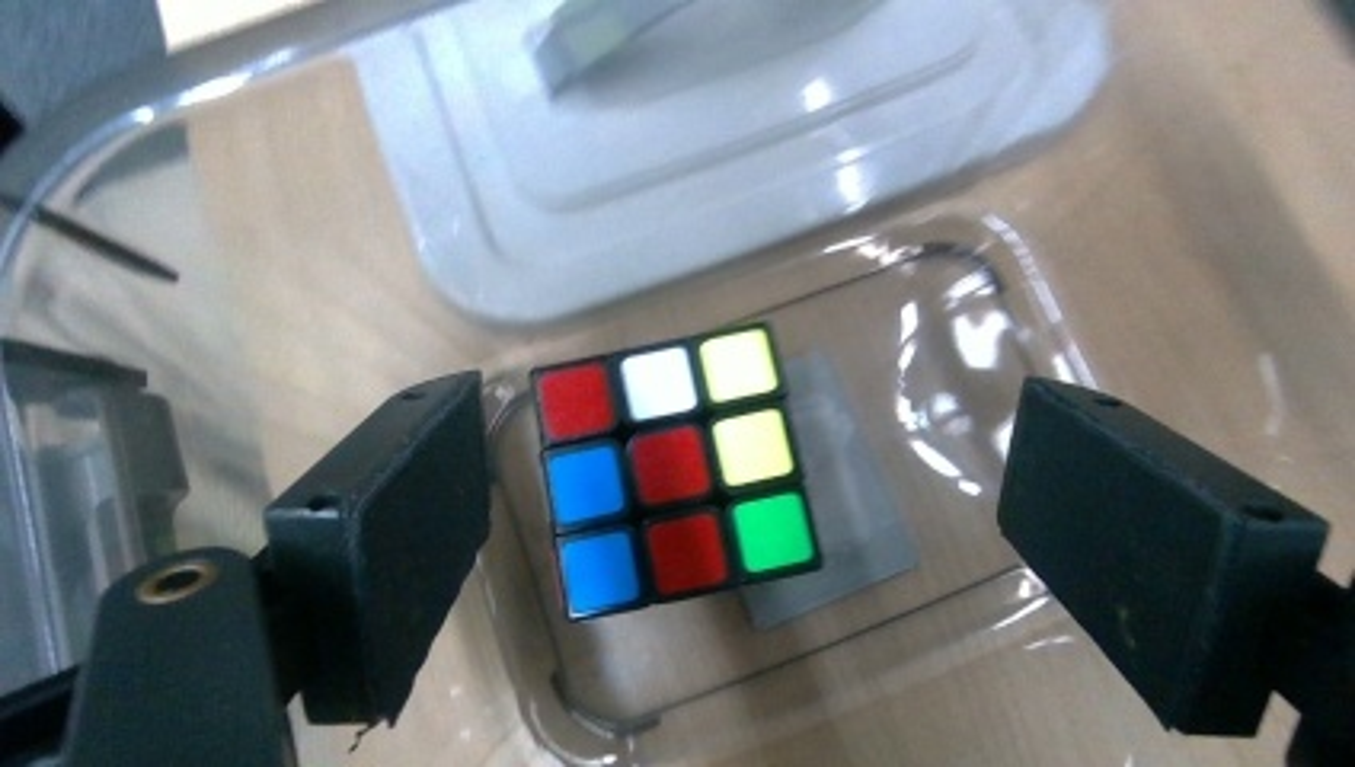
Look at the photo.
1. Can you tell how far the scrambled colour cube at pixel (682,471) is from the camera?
15.0 cm.
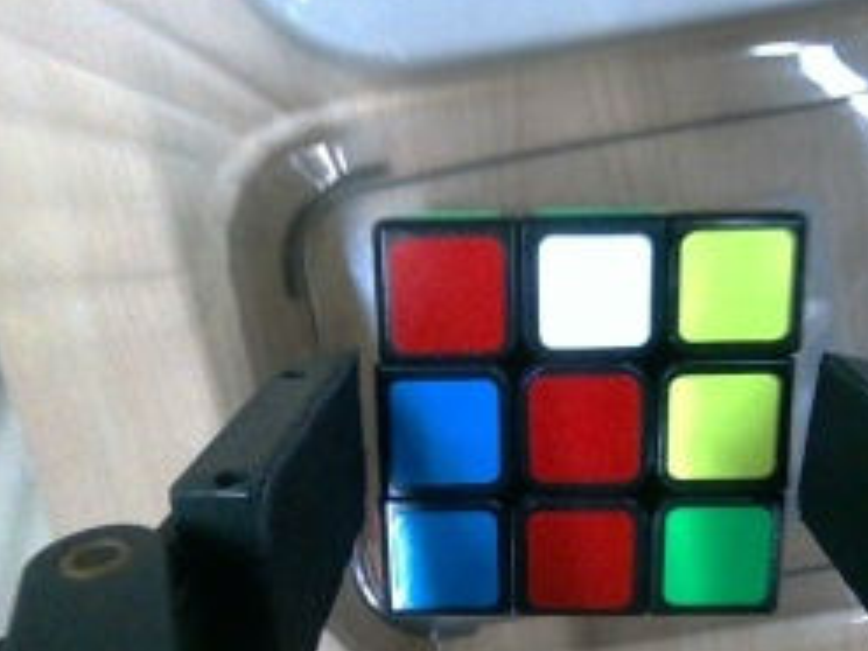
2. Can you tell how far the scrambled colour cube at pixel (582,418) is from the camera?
8.6 cm.
